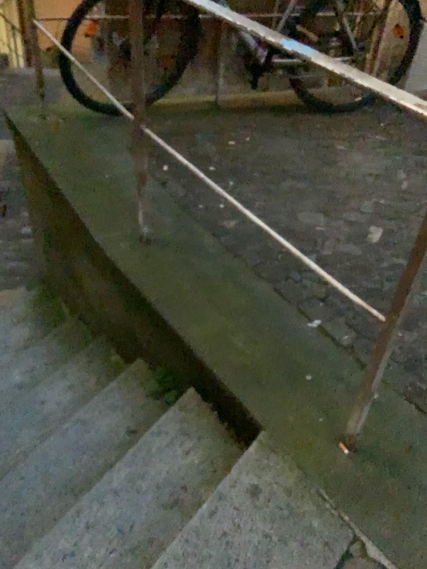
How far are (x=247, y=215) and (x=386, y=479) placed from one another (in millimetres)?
767

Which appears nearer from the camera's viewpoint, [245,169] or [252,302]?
[252,302]

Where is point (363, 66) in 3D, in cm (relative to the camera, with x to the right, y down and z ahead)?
(78, -113, 287)

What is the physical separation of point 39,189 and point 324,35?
161 centimetres

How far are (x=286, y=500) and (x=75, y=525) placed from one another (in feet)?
1.86

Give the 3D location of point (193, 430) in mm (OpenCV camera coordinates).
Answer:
(-60, 450, 1690)

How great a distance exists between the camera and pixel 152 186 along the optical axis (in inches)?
90.2

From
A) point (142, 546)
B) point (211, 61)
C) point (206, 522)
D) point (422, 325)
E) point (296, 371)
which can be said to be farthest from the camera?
point (211, 61)

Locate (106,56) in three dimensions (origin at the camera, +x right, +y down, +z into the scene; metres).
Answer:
(-0.48, -1.02, 2.48)

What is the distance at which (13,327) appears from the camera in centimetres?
314

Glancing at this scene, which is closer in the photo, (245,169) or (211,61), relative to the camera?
(245,169)

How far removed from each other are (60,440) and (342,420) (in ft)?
3.17

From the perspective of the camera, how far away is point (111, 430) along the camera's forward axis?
188cm

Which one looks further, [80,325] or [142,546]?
[80,325]

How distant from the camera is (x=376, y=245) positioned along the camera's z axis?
7.07ft

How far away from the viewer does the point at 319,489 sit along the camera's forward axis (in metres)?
1.36

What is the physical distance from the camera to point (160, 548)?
1337 millimetres

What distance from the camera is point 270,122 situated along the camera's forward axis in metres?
2.93

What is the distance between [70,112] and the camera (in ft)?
9.42

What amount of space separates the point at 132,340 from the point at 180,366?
17.3 inches

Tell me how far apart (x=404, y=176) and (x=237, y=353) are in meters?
1.39

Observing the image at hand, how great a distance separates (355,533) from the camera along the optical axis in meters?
1.28

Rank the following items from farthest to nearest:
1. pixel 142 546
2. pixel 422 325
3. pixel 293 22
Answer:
pixel 293 22
pixel 422 325
pixel 142 546
